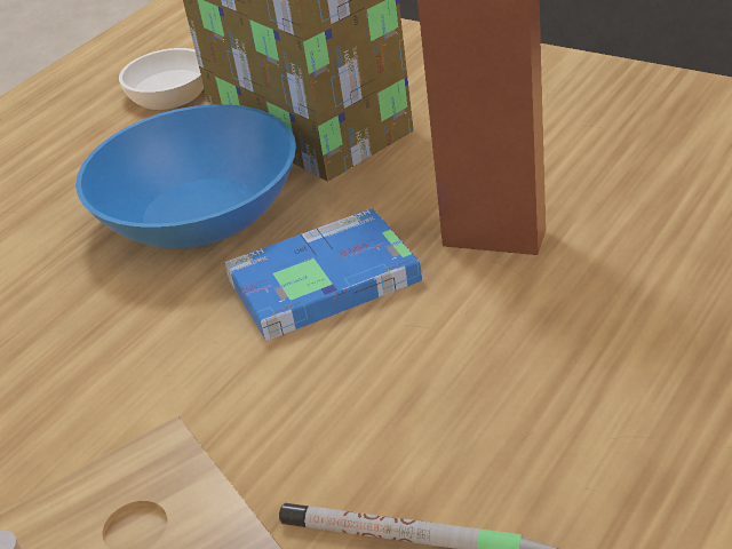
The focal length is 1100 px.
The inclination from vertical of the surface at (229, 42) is 0°.
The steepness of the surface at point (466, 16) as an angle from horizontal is 90°.
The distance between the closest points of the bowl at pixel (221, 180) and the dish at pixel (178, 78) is 6.9 centimetres.
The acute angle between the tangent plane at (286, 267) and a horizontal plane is 0°.
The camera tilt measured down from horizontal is 38°.
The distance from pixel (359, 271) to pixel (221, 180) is 14.1 centimetres.
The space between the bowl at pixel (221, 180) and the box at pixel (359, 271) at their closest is 1.6 centimetres.
